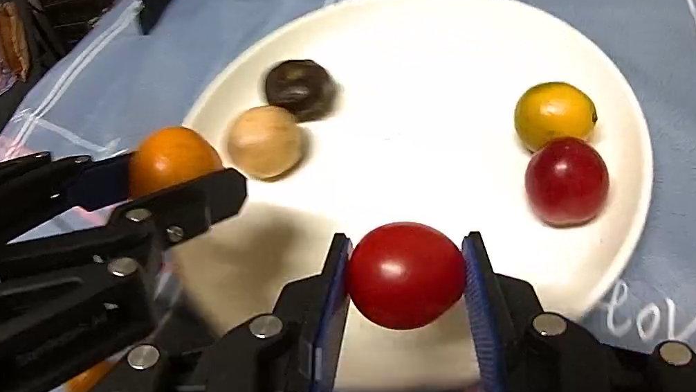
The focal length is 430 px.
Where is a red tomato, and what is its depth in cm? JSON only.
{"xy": [405, 275], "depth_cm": 10.2}
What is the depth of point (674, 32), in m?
0.255
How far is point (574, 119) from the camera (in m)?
0.191
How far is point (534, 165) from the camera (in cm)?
18.0
